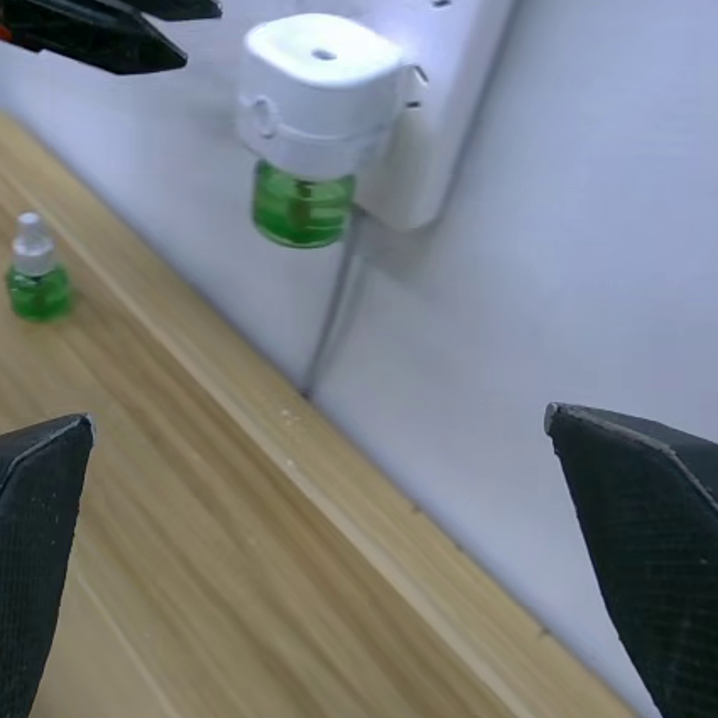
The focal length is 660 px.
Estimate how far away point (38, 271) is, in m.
0.474
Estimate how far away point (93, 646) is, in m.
0.330
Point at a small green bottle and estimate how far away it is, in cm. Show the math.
Location: (39, 288)
Edge pixels: (20, 214), (47, 319)
Size in pixels = √((47 − 20)² + (319 − 214)²) = 108 px
Actual size ≈ 7.8 cm
Distance from the camera = focal length × actual size ÷ size in pixels = 660 × 7.8 ÷ 108 = 47.7 cm
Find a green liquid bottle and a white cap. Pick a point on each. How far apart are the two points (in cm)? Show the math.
Green liquid bottle: pixel (298, 212), depth ≈ 29.4 cm
White cap: pixel (36, 252), depth ≈ 46.6 cm
Gap across the image ≈ 17.8 cm
Depth gap = 46.6 − 29.4 = 17.2 cm
Straight-line distance = √(gap across the image² + depth gap²) = √(17.8² + 17.2²) = 24.8 cm
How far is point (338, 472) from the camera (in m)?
0.426
